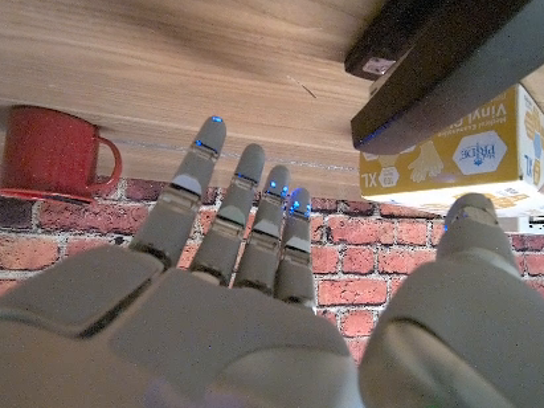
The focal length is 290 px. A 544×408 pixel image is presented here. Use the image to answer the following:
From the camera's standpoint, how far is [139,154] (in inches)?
17.18

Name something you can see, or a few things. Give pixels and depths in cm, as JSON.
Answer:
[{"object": "stapler", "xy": [489, 43], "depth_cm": 9.2}]

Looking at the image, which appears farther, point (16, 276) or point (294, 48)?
point (16, 276)

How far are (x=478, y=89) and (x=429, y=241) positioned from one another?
734 millimetres

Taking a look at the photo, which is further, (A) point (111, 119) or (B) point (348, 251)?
(B) point (348, 251)

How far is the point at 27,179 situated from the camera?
0.289m

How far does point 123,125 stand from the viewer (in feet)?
1.083

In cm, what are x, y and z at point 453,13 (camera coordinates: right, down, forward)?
(6.5, -6.2, 10.6)

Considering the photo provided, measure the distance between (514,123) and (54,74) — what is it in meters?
0.330

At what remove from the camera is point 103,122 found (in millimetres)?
326

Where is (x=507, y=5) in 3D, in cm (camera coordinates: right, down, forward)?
(6.8, -5.2, 8.5)

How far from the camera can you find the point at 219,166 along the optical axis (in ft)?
1.553

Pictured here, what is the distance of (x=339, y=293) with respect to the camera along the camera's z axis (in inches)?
27.13

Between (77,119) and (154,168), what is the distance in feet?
0.686

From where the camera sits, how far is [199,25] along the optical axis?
172 mm

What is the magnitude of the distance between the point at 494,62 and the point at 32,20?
0.766ft

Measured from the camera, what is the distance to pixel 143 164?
499mm

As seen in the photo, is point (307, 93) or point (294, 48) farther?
point (307, 93)
